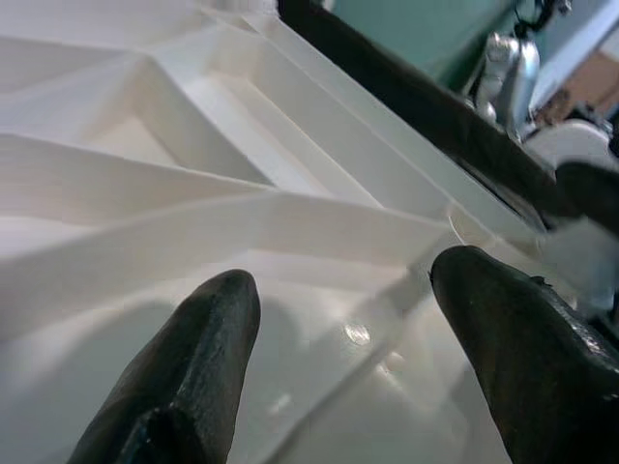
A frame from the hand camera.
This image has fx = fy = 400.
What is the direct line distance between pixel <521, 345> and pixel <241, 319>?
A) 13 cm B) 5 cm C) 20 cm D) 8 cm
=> B
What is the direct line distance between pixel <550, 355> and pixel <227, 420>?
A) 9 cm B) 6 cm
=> B
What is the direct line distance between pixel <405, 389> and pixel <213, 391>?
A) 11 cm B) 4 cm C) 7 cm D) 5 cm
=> A
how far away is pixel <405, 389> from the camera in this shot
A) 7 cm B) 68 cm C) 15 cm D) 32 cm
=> C
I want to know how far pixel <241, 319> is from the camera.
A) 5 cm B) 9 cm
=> B
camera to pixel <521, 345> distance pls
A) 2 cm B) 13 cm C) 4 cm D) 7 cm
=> D
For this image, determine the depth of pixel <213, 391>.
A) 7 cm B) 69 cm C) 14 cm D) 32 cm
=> A
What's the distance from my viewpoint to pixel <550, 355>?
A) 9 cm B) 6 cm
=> B
